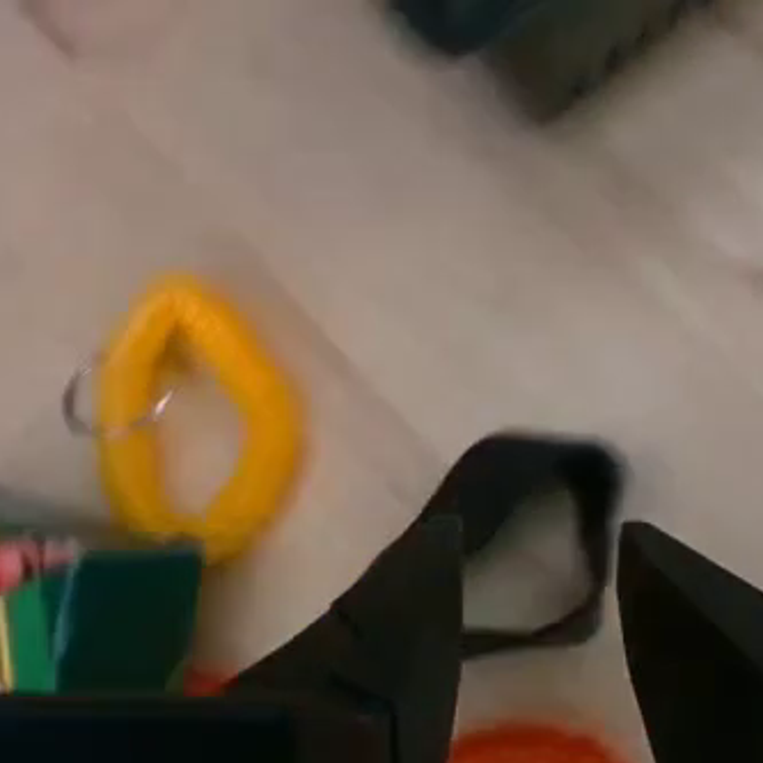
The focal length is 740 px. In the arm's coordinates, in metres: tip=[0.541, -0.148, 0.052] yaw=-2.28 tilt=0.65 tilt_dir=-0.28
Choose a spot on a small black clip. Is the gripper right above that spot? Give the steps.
Small black clip: pixel (525, 539)
Spot straight below the gripper: (567, 557)
Error right in the picture ≈ -0.007 m
Error up in the picture ≈ 0.003 m
Picture right, in the arm's axes = (cos(yaw), sin(yaw)) = (cos(-2.28), sin(-2.28)) = (-0.651, -0.759)
Picture up, in the arm's axes = (-sin(yaw), cos(yaw)) = (0.759, -0.651)
Move = error right × picture right + error up × picture up = -0.007 × (-0.651, -0.759) + 0.003 × (0.759, -0.651) = (0.007, 0.003) m
New position = tip + move = (0.541, -0.148) + (0.007, 0.003) = (0.548, -0.145) m
Length of the move = √(0.007² + 0.003²) = 0.008 m
Lined up (within 0.02 m)? 0.008 < 0.02, so yes
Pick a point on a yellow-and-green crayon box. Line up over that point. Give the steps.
Yellow-and-green crayon box: pixel (3, 608)
Spot straight below the gripper: (567, 557)
Error right in the picture ≈ -0.085 m
Error up in the picture ≈ -0.008 m
Picture right, in the arm's axes = (cos(yaw), sin(yaw)) = (cos(-2.28), sin(-2.28)) = (-0.651, -0.759)
Picture up, in the arm's axes = (-sin(yaw), cos(yaw)) = (0.759, -0.651)
Move = error right × picture right + error up × picture up = -0.085 × (-0.651, -0.759) + (-0.008) × (0.759, -0.651) = (0.049, 0.070) m
New position = tip + move = (0.541, -0.148) + (0.049, 0.070) = (0.590, -0.078) m
Length of the move = √(0.049² + 0.070²) = 0.085 m
Already lined up (within 0.02 m)? 0.085 ≥ 0.02, so no
